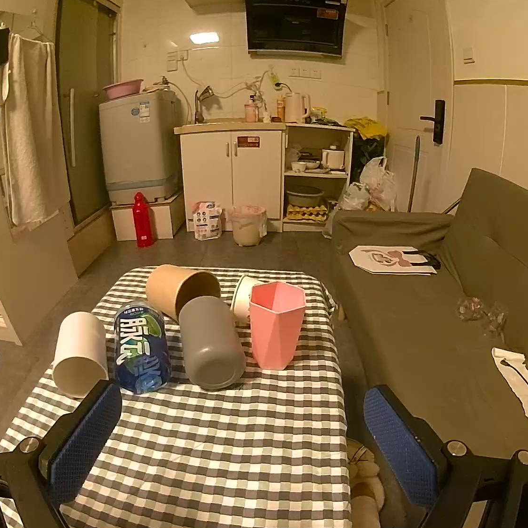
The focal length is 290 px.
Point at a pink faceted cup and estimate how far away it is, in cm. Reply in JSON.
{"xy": [274, 327], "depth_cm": 30.9}
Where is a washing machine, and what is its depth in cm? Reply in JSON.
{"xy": [135, 147], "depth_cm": 167.8}
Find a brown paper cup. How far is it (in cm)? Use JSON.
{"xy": [181, 291], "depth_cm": 39.7}
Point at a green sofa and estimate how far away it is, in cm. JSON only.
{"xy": [410, 329], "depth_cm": 71.2}
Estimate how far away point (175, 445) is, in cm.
26.8
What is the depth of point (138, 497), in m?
0.21
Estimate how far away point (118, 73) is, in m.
1.71
